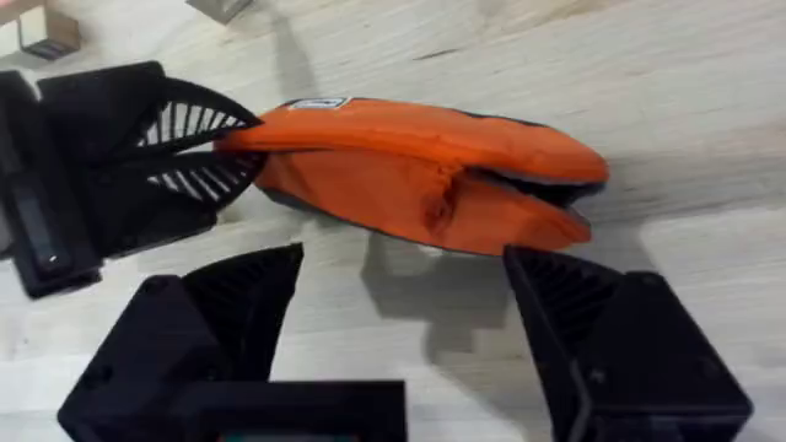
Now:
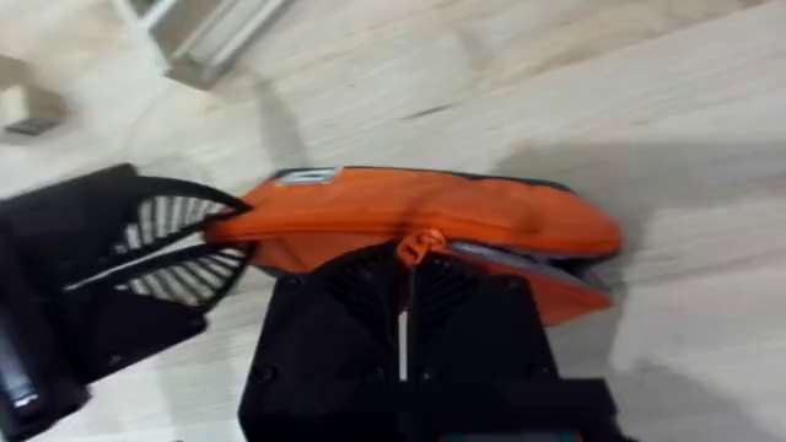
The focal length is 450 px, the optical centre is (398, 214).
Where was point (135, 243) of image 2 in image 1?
[154, 141]
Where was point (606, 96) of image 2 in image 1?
[605, 47]
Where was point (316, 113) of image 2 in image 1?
[330, 50]
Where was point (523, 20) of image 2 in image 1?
out of view
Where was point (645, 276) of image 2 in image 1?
[625, 216]
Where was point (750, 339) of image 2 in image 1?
[717, 276]
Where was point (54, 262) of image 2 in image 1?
[87, 140]
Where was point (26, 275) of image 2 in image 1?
[63, 147]
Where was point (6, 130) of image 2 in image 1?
[25, 51]
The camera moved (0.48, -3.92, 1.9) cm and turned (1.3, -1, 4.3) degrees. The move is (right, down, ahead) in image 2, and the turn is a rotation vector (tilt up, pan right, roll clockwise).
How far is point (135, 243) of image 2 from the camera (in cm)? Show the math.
Match in image 1: (154, 141)
Lens distortion: small
Without the rotation = (154, 141) rotated by (-1.3, 1, -4.3) degrees = (160, 170)
Shift in y = 170 - 243 = -73 px
Pixels from centre = 170 - 214 = -44 px
Depth = (focal length * move down - pixels from centre * move ahead) / shift = (450 * (-3.92) - (-44) * 1.9) / (-73) = (-1764 - (-83.6)) / (-73) = -1680.4 / (-73) = 23.0 cm
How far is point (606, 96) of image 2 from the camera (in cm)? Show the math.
Match in image 1: (605, 47)
Lens distortion: small
Without the rotation = (605, 47) rotated by (-1.3, 1, -4.3) degrees = (600, 42)
Shift in y = 42 - 96 = -54 px
Pixels from centre = 42 - 214 = -172 px
Depth = (focal length * move down - pixels from centre * move ahead) / shift = (450 * (-3.92) - (-172) * 1.9) / (-54) = (-1764 - (-326.8)) / (-54) = -1437.2 / (-54) = 26.6 cm
